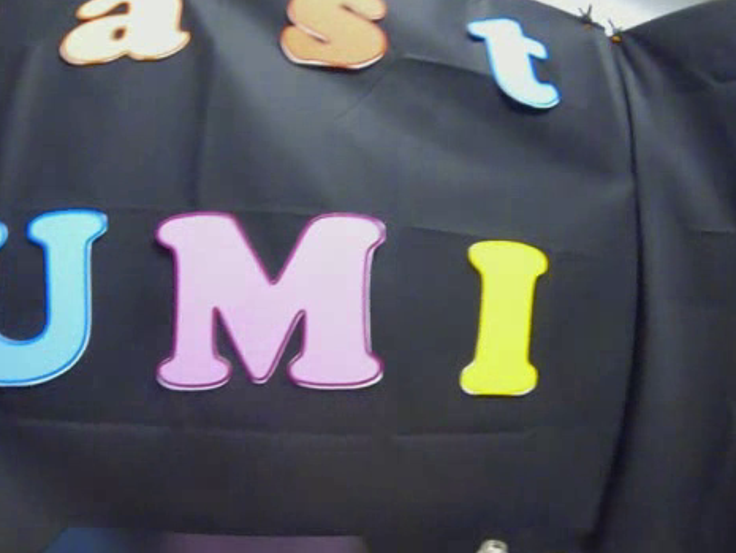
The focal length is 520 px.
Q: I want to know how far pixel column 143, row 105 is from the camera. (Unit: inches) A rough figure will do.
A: 32 in
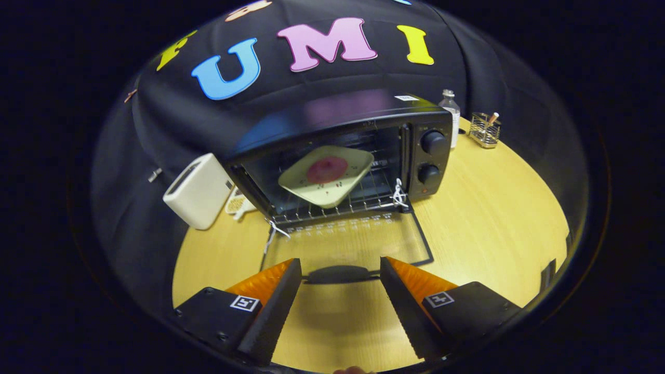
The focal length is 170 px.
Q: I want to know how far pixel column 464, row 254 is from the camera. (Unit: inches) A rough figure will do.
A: 8 in
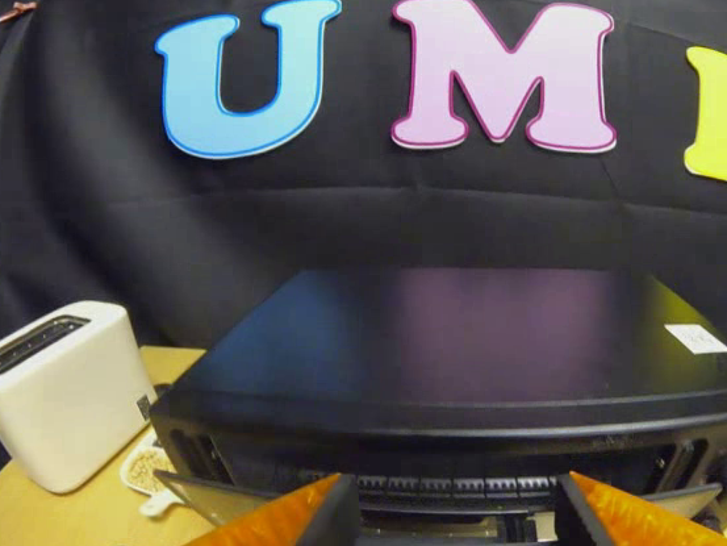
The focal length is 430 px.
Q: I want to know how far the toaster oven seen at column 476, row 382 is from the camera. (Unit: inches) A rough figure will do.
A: 7 in
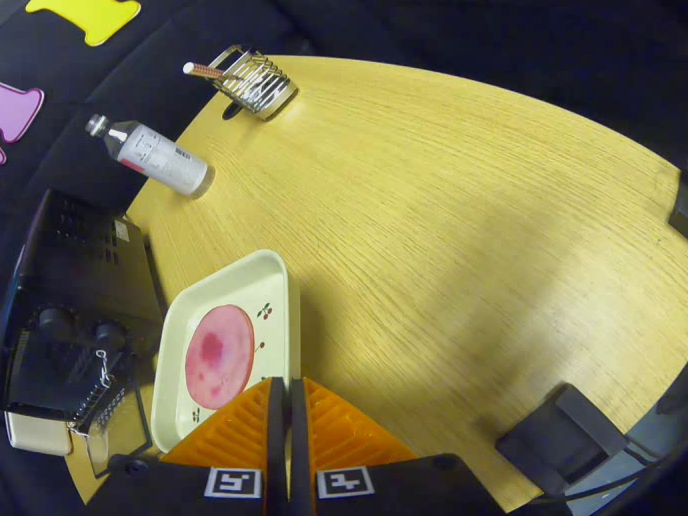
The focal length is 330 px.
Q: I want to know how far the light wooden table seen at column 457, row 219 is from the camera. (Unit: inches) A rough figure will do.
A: 9 in
